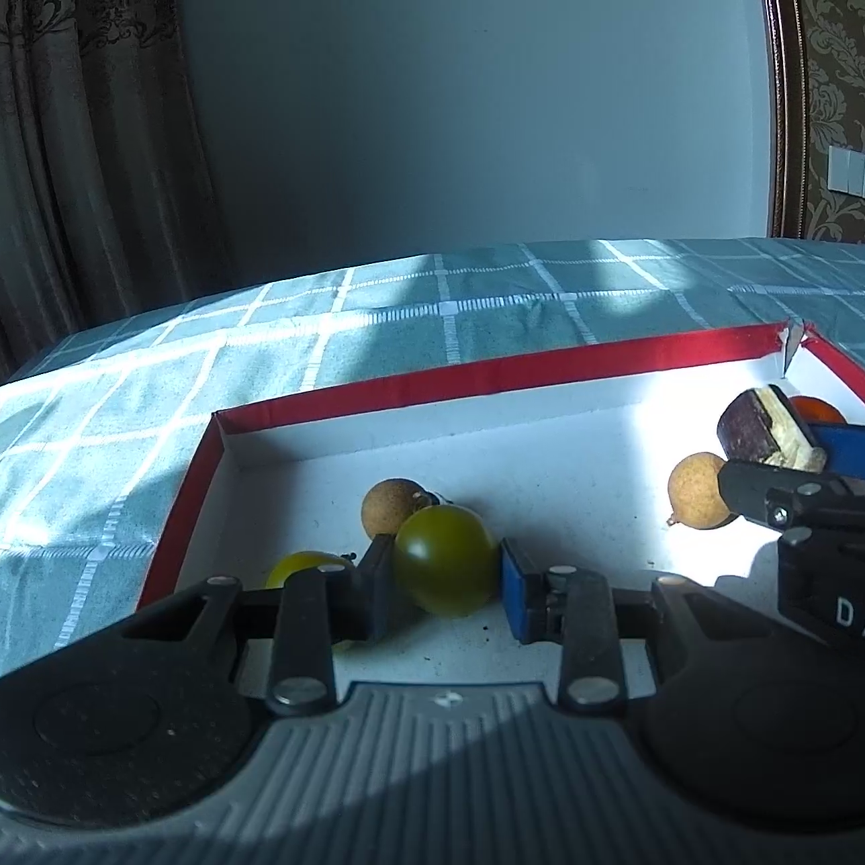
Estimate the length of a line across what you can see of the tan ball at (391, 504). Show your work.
True size ≈ 2.5 cm
Endpoints: (362, 525), (420, 485)
Apparent size = √((420 - 362)² + (525 - 485)²) = 70 px
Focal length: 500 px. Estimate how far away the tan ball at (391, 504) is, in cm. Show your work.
Depth = focal length · true size / apparent size = 500 · 2.5 / 70 = 17.9 cm
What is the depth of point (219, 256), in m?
1.085
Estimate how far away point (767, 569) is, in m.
0.152
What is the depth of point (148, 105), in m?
0.773
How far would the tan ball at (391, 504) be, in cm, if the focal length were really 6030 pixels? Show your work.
Depth = focal length · true size / apparent size = 6030 · 2.5 / 70 = 215.4 cm
